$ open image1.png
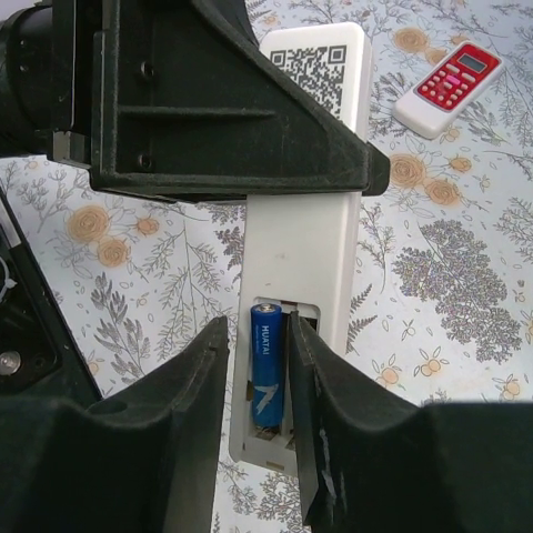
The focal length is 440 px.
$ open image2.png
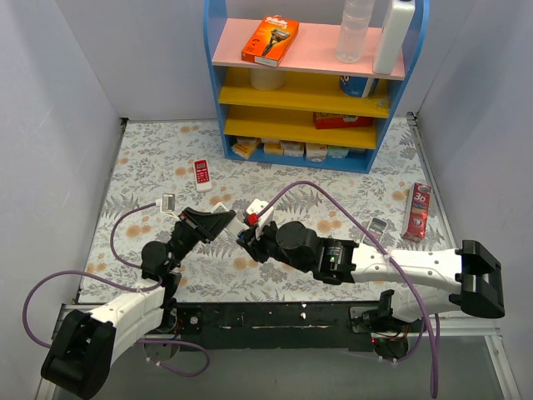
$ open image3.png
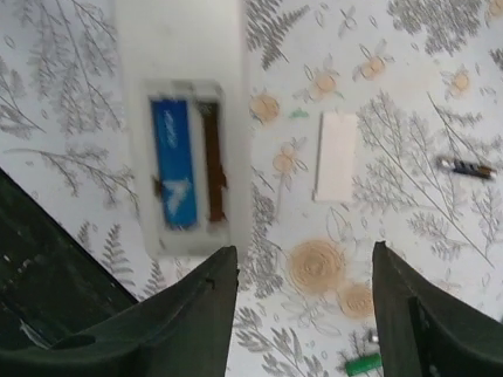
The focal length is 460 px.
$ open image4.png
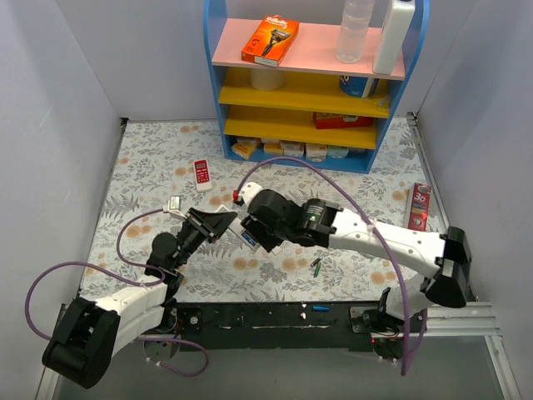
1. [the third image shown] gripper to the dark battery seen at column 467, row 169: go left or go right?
Confirmed: right.
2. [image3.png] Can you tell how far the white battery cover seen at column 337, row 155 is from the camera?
I'd say 0.314 m.
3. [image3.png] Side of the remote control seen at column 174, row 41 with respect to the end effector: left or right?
Going by the photo, left.
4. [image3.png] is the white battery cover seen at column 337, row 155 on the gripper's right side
Yes.
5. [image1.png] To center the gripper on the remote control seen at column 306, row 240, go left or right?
Right for the remote control seen at column 306, row 240.
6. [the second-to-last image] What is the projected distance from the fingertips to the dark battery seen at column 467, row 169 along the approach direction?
The dark battery seen at column 467, row 169 is 0.139 m ahead.
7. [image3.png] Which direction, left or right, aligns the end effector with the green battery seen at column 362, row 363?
right
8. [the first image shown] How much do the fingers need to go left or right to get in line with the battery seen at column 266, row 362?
I'd say 0.003 m right.
